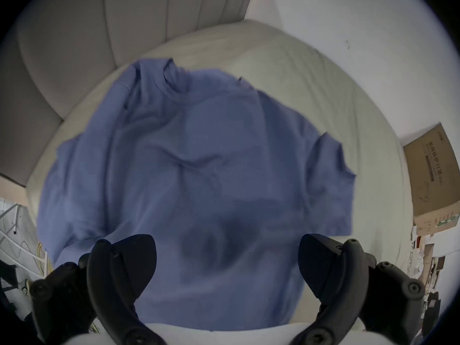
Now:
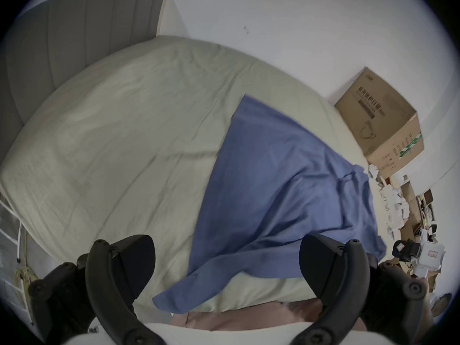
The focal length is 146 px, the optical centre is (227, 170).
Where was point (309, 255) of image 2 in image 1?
on the gripper
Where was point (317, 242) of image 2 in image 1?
on the gripper
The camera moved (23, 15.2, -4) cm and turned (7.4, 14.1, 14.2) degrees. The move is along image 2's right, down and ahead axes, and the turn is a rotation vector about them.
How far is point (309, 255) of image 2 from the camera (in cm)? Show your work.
Match in image 1: it moves with the camera, so can't triangulate
Depth ≈ 7.0 cm
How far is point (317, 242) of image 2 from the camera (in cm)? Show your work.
Match in image 1: it moves with the camera, so can't triangulate
Depth ≈ 6.8 cm
